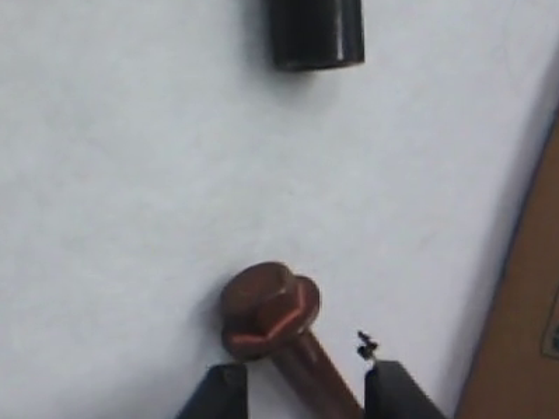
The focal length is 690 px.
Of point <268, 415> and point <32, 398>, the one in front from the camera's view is point <32, 398>.
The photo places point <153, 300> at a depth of 13.7 cm.
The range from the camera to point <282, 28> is 13.4 cm.
